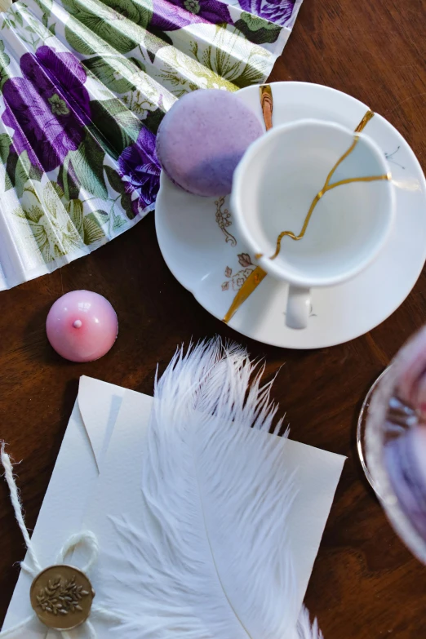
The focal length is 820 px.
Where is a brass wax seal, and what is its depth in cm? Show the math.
Location: (61, 596)
Opposite edges: (50, 566), (73, 627)
Apparent span = √((73 - 50)² + (627 - 566)²) = 65 px
Physical span ≈ 3.0 cm
Distance = focal length × physical span / apparent span = 820 × 3.0 / 65 = 37.8 cm
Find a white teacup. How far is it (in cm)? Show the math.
Location: (293, 195)
Opposite edges: (304, 327), (316, 120)
Apparent span = √((316 - 304)² + (327 - 120)²) = 207 px
Physical span ≈ 8.6 cm
Distance = focal length × physical span / apparent span = 820 × 8.6 / 207 = 34.1 cm
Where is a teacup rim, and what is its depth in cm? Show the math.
Location: (251, 241)
Opposite edges: (282, 124), (333, 284)
Apparent span = √((333 - 282)² + (284 - 124)²) = 168 px
Physical span ≈ 6.7 cm
Distance = focal length × physical span / apparent span = 820 × 6.7 / 168 = 32.7 cm
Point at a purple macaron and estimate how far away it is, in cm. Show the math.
Location: (206, 140)
Opposite edges: (180, 187), (232, 93)
Apparent span = √((232 - 180)² + (187 - 93)²) = 107 px
Physical span ≈ 4.6 cm
Distance = focal length × physical span / apparent span = 820 × 4.6 / 107 = 35.3 cm
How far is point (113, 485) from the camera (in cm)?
38.8
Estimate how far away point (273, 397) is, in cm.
39.6
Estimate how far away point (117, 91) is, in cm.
39.9
